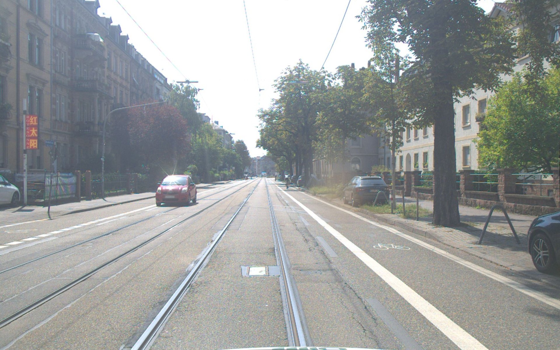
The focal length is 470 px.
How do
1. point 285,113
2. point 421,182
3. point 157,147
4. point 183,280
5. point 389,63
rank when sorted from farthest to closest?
point 285,113 → point 157,147 → point 421,182 → point 389,63 → point 183,280

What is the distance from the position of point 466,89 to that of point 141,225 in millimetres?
10240

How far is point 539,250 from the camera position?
7.77 meters

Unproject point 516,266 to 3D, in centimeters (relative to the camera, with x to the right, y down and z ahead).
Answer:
(396, 154, 803)

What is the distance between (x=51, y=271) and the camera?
24.0 ft

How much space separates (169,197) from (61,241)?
13.4m

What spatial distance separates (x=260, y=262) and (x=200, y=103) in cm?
6171

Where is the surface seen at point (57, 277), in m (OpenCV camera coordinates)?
(-3.36, 1.49, 6.95)

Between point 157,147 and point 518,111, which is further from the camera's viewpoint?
point 157,147

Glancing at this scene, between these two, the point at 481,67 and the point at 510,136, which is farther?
the point at 510,136

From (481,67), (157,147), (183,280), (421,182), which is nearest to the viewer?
(183,280)

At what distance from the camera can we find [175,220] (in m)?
16.3

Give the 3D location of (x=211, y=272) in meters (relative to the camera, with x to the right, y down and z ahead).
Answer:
(-1.14, 1.49, 7.35)

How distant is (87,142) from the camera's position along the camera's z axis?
1730 inches

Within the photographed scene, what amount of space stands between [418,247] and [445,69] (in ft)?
16.9

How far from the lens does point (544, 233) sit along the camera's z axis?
7.57 metres

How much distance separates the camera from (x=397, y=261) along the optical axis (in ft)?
27.8

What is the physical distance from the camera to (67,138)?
1575 inches

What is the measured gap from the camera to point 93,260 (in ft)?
27.2

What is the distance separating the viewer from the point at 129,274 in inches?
280

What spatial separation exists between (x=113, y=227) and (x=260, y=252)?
20.7ft

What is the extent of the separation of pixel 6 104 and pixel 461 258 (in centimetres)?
2843

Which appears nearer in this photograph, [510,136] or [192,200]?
[510,136]
